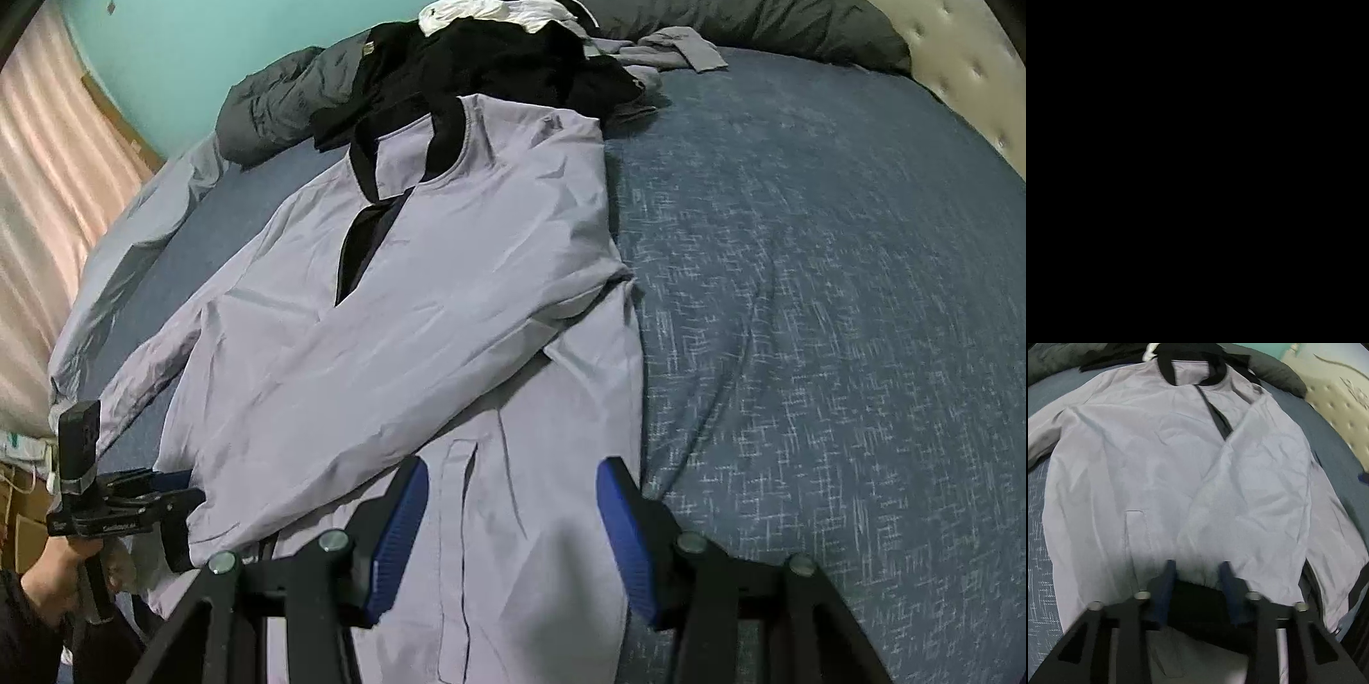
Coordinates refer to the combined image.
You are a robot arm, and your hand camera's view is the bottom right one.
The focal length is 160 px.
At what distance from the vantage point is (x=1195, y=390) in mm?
261

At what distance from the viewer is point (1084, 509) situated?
10.9 centimetres

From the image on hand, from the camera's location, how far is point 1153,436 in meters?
0.178

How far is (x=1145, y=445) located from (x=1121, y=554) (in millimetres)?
124

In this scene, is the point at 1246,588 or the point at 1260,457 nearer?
the point at 1246,588

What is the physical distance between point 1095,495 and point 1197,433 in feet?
0.512

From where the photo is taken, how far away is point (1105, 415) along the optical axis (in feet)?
0.515

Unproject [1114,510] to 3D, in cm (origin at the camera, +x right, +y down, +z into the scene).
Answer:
(-7.0, -0.3, 12.2)

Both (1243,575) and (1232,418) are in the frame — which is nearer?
(1243,575)

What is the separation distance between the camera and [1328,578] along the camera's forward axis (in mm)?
156

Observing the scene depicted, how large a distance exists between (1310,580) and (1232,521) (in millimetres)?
125

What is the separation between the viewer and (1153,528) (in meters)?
0.127

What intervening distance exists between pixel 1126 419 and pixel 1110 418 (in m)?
0.022

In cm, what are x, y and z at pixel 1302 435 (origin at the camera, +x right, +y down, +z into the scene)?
(24.5, -18.9, 29.3)

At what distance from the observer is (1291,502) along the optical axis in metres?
0.195

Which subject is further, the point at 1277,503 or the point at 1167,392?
the point at 1167,392

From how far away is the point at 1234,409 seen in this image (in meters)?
0.279
